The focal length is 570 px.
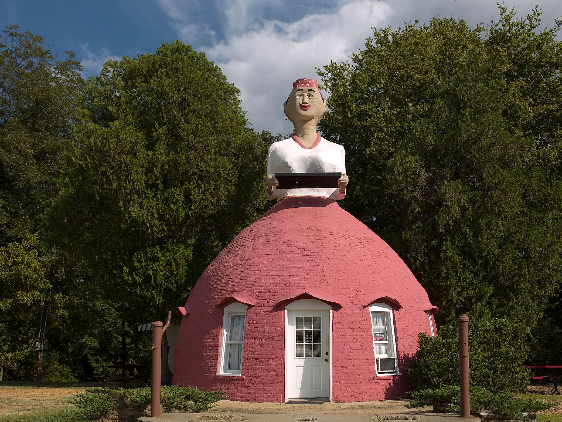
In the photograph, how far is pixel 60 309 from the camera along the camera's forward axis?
2729 centimetres

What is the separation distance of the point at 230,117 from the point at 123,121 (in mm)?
3632

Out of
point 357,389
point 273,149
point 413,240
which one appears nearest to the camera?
point 357,389

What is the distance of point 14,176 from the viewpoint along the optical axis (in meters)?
27.8

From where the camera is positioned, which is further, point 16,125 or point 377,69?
point 16,125

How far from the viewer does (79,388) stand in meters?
19.9

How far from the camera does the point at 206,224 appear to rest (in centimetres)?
1996

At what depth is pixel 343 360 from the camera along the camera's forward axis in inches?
507

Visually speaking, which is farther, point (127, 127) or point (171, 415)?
point (127, 127)

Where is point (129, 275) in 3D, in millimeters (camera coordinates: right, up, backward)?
(-4735, -2015, -18045)

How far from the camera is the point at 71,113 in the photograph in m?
29.4

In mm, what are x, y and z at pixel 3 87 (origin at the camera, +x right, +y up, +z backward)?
(-14040, 6282, -29224)

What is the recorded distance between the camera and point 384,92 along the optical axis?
23.8 meters

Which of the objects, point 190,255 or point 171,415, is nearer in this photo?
point 171,415

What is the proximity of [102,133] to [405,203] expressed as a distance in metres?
10.3

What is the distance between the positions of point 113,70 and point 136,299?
8285mm

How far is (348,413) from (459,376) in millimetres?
2225

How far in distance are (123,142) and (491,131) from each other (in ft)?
39.5

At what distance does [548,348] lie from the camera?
1275 inches

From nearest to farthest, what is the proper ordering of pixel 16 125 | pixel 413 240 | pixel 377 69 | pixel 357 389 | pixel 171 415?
pixel 171 415
pixel 357 389
pixel 413 240
pixel 377 69
pixel 16 125

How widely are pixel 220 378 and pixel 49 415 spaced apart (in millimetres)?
3615

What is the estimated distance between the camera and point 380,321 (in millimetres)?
13733

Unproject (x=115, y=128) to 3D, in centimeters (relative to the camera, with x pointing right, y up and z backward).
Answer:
(-517, 258, -1792)
